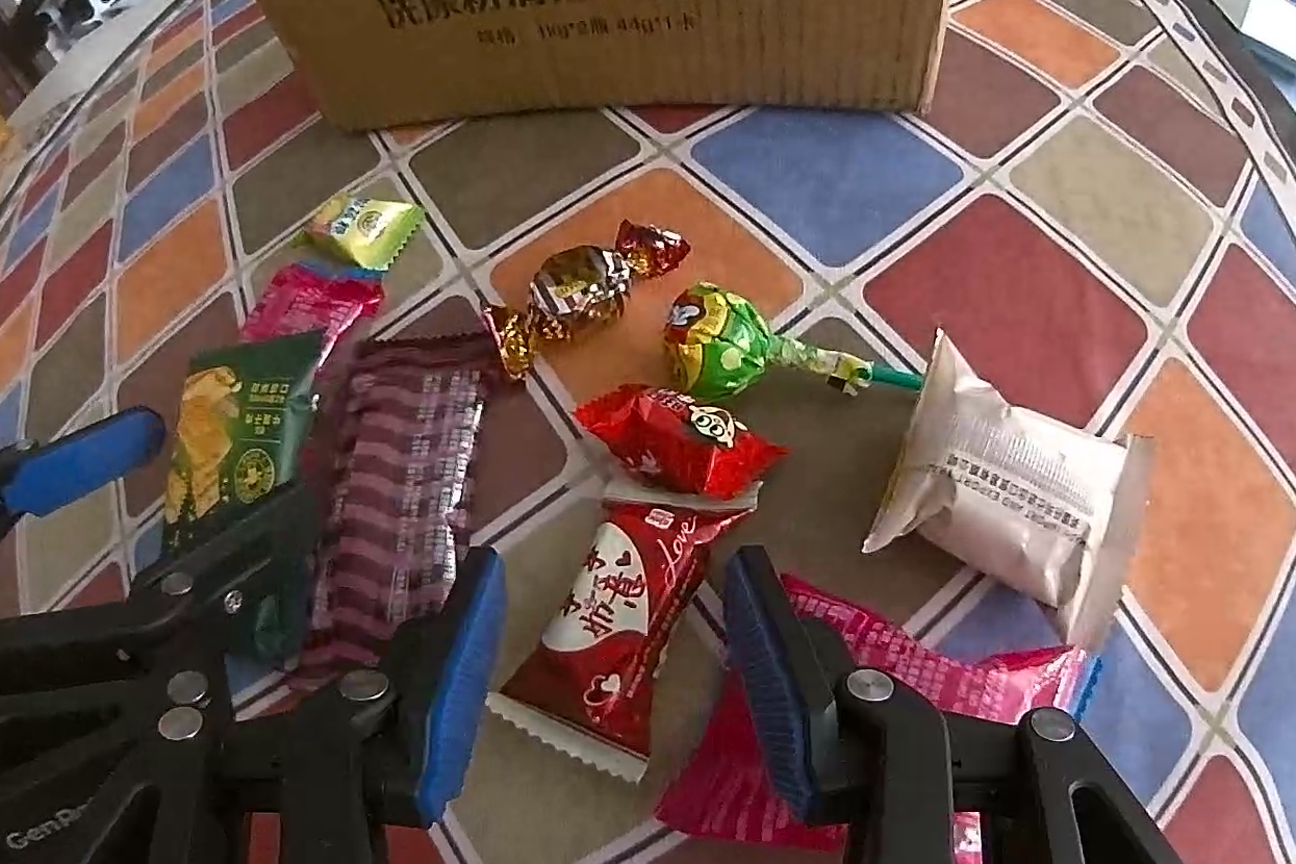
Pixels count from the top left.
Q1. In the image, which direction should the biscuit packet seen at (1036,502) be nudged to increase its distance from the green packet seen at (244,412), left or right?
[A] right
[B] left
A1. A

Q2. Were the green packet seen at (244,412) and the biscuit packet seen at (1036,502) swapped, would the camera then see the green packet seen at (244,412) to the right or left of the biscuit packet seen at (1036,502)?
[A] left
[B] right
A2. B

